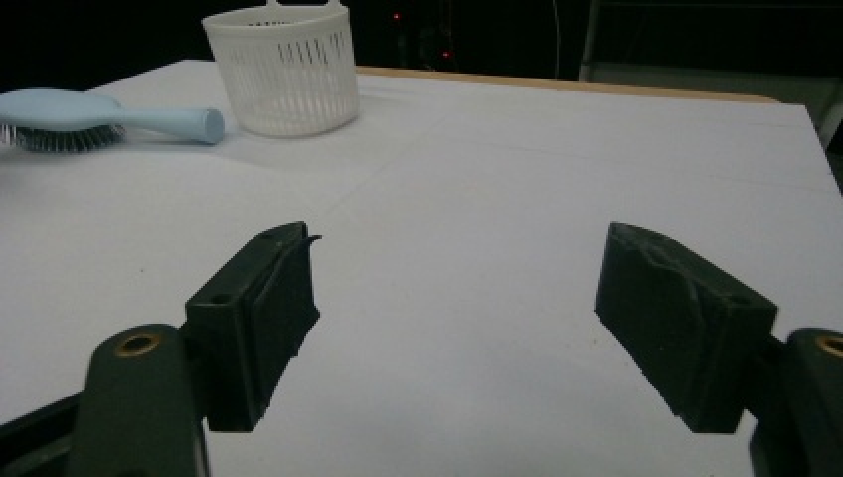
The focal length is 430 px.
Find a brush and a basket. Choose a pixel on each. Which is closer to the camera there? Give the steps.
Brush: at (54, 120), depth ≈ 37.3 cm
Basket: at (283, 48), depth ≈ 33.5 cm
Comparison: 33.5 < 37.3
Answer: basket
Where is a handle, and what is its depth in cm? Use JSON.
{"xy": [197, 124], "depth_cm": 37.3}
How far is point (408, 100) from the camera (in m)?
0.453
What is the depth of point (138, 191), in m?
0.323
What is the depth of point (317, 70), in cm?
35.5
